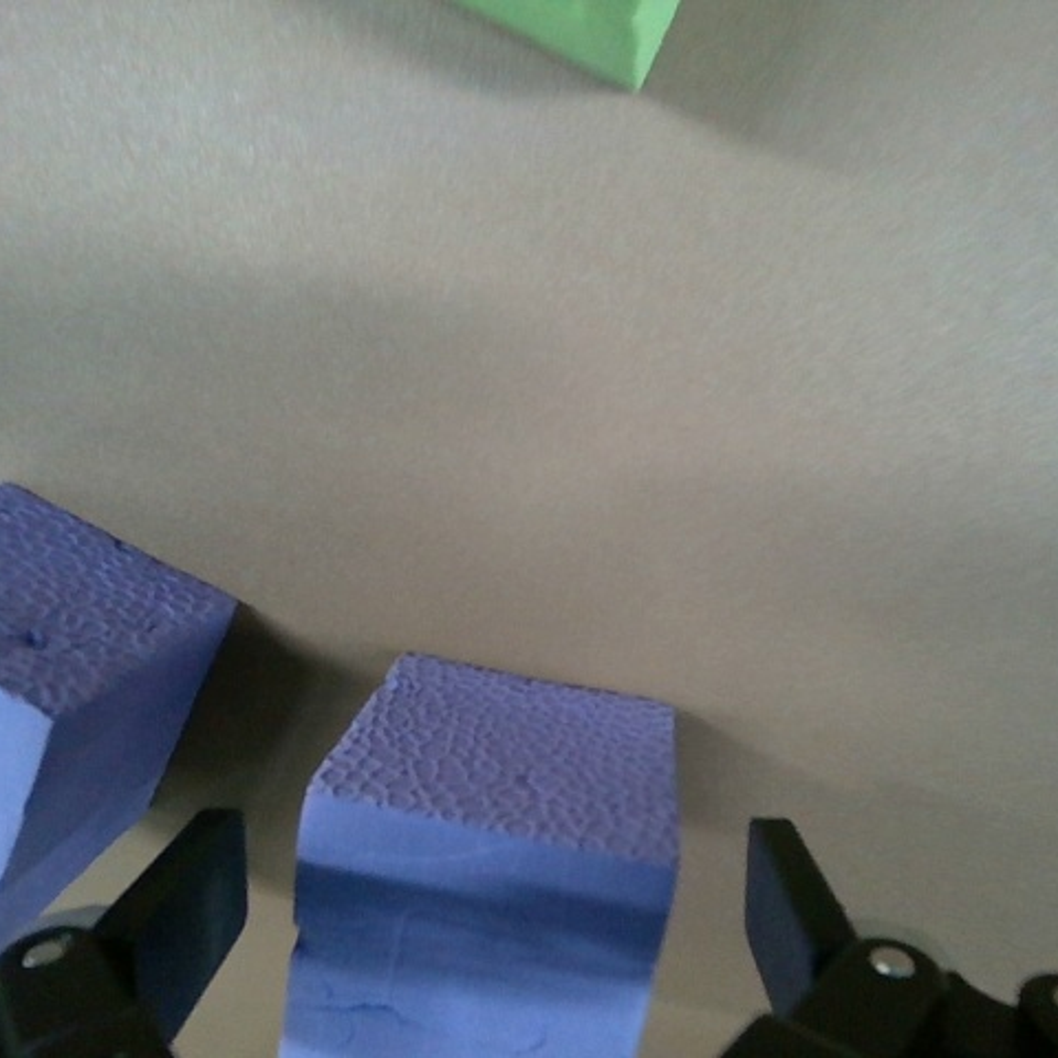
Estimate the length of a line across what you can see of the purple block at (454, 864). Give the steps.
True size ≈ 5.8 cm
Edges: (298, 852), (674, 882)
Apparent size = √((674 − 298)² + (882 − 852)²) = 377 px
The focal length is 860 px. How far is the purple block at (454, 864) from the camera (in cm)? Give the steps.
Depth = focal length × true size ÷ apparent size = 860 × 5.8 ÷ 377 = 13.2 cm
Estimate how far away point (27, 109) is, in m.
0.169
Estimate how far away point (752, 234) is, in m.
0.160
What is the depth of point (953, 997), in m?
0.102
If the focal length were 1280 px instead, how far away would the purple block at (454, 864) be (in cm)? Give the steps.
Depth = focal length × true size ÷ apparent size = 1280 × 5.8 ÷ 377 = 19.7 cm
